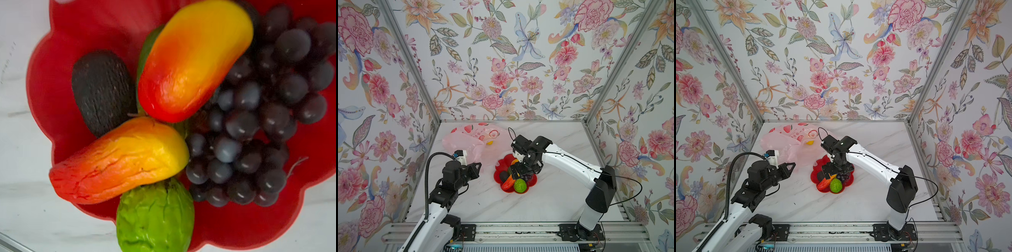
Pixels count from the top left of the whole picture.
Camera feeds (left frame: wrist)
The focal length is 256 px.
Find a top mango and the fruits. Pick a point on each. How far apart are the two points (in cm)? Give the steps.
Top mango: pixel (195, 56), depth: about 14.6 cm
Fruits: pixel (262, 116), depth: about 15.4 cm
Offset across the image: about 5.2 cm
Depth offset = 15.4 - 14.6 = 0.8 cm
Total distance = sqrt(offset across the image^2 + depth offset^2) = sqrt(5.2^2 + 0.8^2) = 5.3 cm
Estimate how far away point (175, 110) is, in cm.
16.7
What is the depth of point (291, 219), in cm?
19.9
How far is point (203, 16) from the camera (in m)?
0.141
